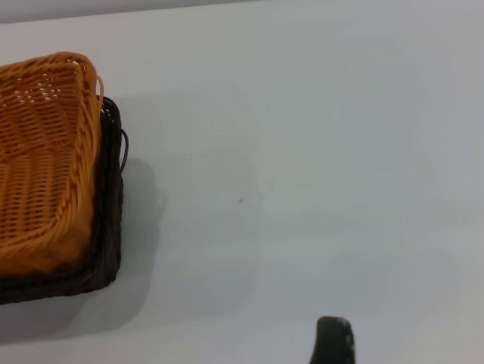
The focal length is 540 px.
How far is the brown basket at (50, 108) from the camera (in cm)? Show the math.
Real size ≈ 19.3 cm
Edge pixels: (50, 56), (50, 270)
Size in pixels = 270 - 56 = 214 px
Distance = focal length · real size / size in pixels = 540 · 19.3 / 214 = 48.7 cm
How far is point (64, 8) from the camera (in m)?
0.777
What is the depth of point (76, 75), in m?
0.481
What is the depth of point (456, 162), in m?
0.568
